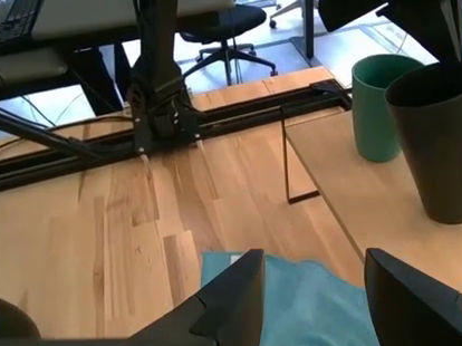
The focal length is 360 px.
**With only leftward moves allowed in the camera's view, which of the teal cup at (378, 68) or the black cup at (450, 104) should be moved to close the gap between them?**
the black cup

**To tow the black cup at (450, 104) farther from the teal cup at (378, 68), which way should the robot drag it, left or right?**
right

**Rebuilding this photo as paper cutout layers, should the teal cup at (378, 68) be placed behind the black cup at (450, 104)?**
yes

